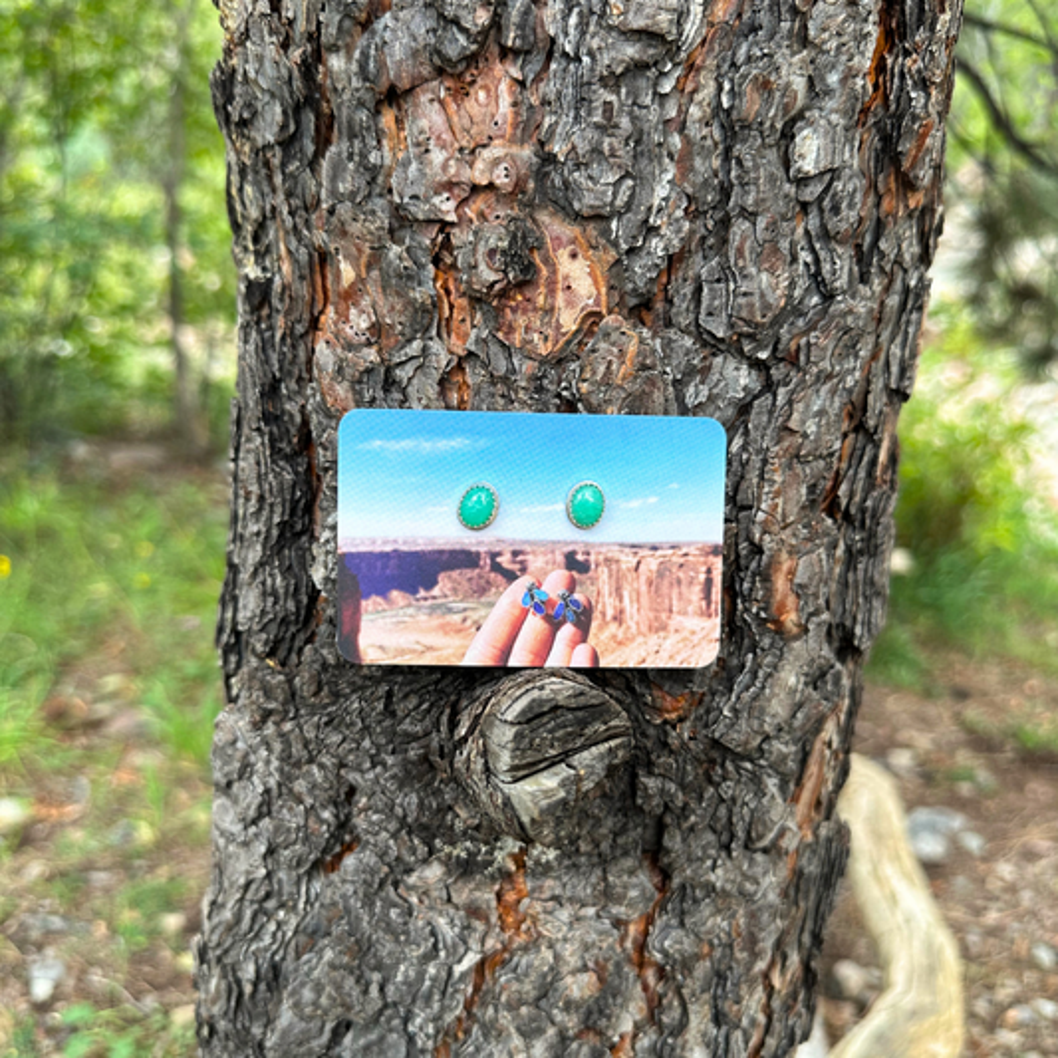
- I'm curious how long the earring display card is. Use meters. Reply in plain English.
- 0.088 m or so.
